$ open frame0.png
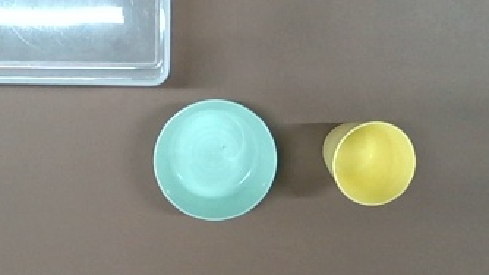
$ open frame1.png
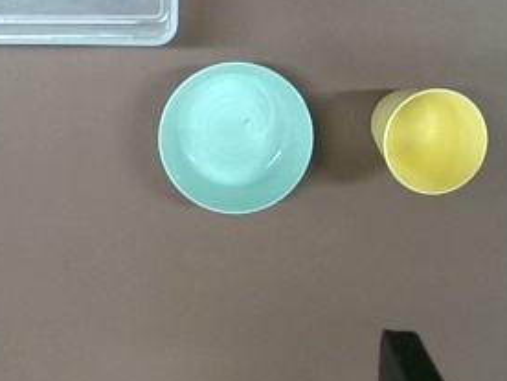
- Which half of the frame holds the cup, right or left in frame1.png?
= right
